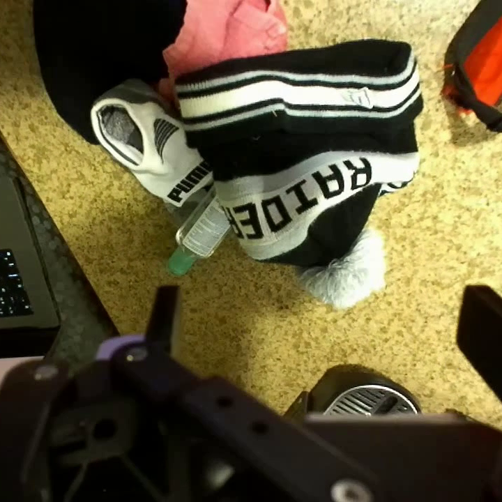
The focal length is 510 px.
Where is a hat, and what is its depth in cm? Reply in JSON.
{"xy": [297, 116], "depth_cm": 38.2}
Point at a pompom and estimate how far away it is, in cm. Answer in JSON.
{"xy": [340, 283], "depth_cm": 42.5}
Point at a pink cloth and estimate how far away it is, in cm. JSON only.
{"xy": [235, 28], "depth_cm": 40.5}
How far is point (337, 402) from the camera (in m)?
0.50
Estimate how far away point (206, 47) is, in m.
0.40
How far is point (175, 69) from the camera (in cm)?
38.0
